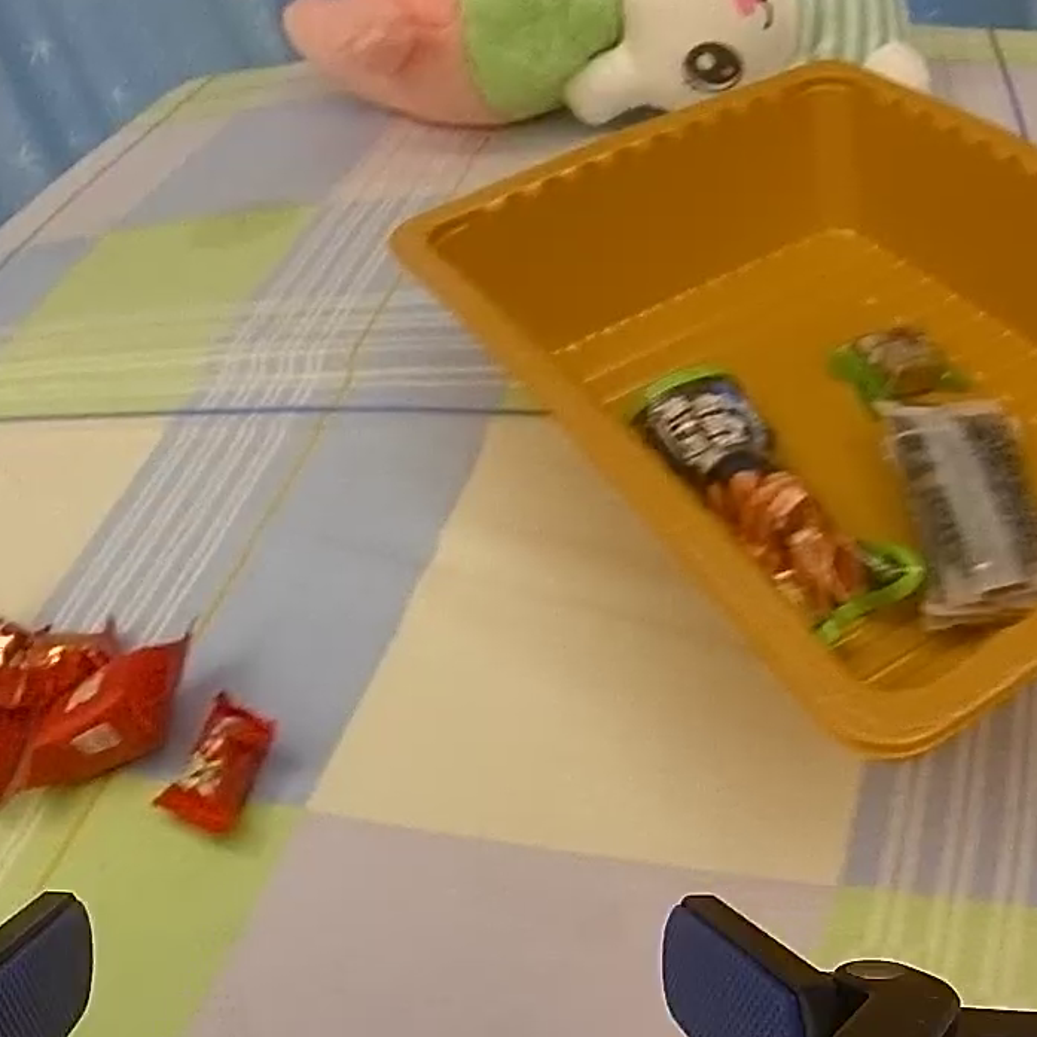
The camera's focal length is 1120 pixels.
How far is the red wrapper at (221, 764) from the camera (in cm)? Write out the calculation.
Real span ≈ 3.6 cm
Endpoints: (188, 823), (251, 712)
Span in pixels = √((251 − 188)² + (823 − 712)²) = 128 px
Distance from the camera = focal length × real span / span in pixels = 1120 × 3.6 / 128 = 31.5 cm
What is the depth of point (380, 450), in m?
0.41
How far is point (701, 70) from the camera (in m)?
0.48
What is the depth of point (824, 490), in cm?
32.7
